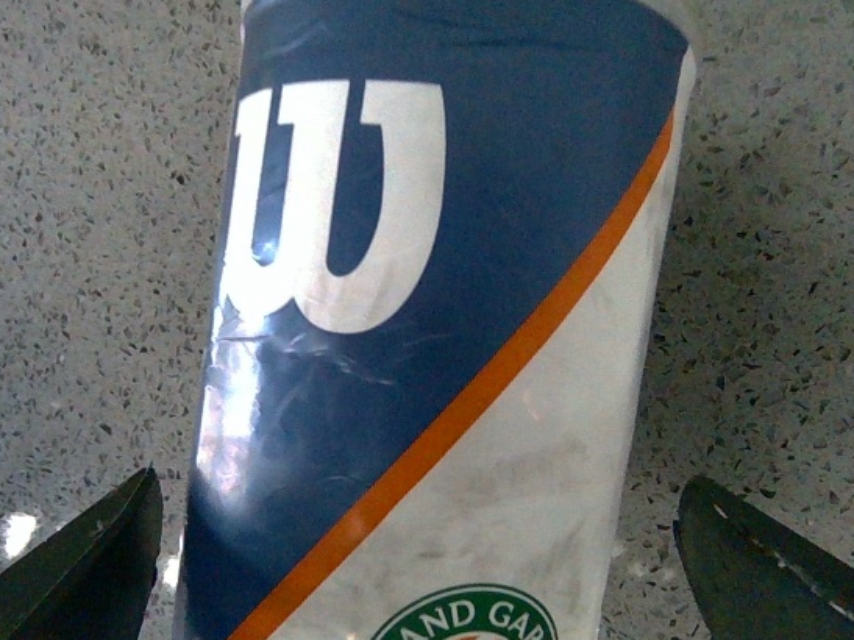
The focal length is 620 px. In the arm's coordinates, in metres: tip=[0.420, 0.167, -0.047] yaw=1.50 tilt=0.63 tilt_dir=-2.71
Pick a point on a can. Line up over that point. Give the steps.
Can: at (437, 345)
Where the gripper would land: (407, 490)
Gap right in the image ≈ 0.011 m
Gap up in the image ≈ 0.023 m
Image right, in the arm's axes = (cos(yaw), sin(yaw)) = (cos(1.50), sin(1.50)) = (0.071, 0.997)
Image up, in the arm's axes = (-sin(yaw), cos(yaw)) = (-0.997, 0.071)
Move = gap right × image right + gap up × image up = 0.011 × (0.071, 0.997) + 0.023 × (-0.997, 0.071) = (-0.022, 0.013) m
New position = tip + move = (0.420, 0.167) + (-0.022, 0.013) = (0.398, 0.180) m
Distance to move = √((-0.022)² + 0.013²) = 0.026 m
Lined up to begin with (within 0.02 m)? 0.026 ≥ 0.02, so no
